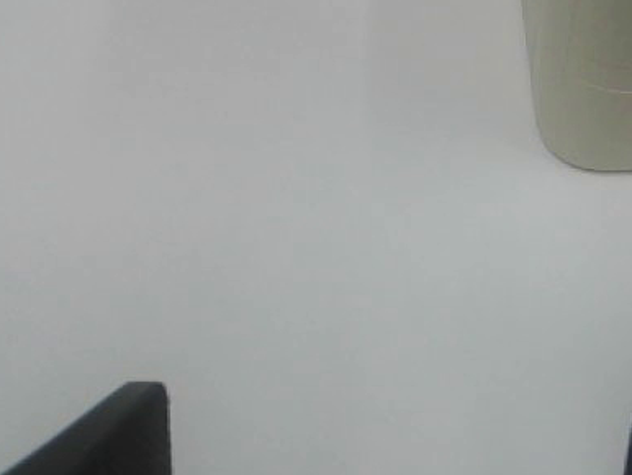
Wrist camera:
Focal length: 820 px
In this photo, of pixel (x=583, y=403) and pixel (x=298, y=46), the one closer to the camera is pixel (x=583, y=403).
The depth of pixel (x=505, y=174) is 399 mm.
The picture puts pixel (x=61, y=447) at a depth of 99 mm.
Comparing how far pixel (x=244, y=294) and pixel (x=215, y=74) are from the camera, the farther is pixel (x=215, y=74).
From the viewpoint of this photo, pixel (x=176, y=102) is 445 mm away.
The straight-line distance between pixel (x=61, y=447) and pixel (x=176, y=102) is 362 mm.
